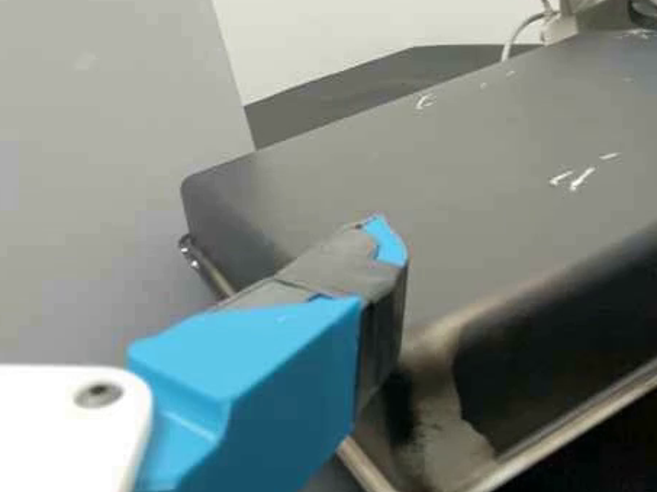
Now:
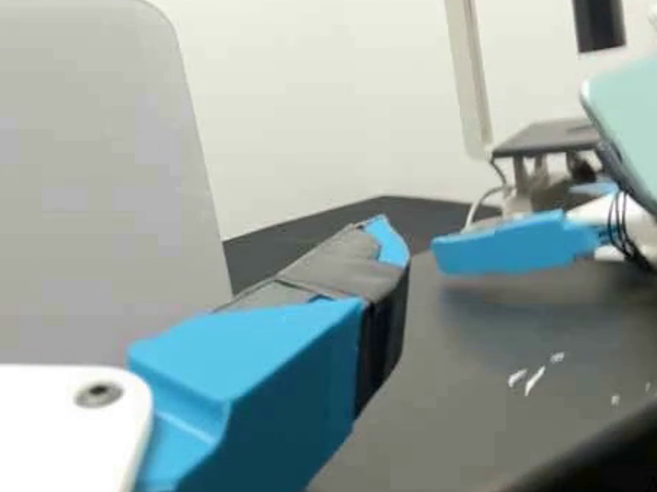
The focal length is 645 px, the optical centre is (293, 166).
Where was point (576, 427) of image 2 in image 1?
[632, 218]
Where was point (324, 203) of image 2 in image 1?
[351, 59]
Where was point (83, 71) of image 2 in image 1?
out of view
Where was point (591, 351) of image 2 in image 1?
[648, 148]
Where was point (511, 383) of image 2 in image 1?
[555, 183]
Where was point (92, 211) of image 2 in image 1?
[90, 46]
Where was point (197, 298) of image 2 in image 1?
[215, 137]
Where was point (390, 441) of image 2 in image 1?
[420, 247]
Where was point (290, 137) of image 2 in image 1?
out of view
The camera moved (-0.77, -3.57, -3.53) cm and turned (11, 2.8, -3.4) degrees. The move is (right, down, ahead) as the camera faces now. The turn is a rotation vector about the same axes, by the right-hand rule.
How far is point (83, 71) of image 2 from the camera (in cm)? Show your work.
In image 1: out of view, so can't triangulate
Depth by eye ≈ 45.3 cm
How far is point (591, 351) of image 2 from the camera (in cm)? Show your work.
In image 1: (648, 148)
Lens distortion: too large to triangulate
Depth by eye ≈ 32.8 cm
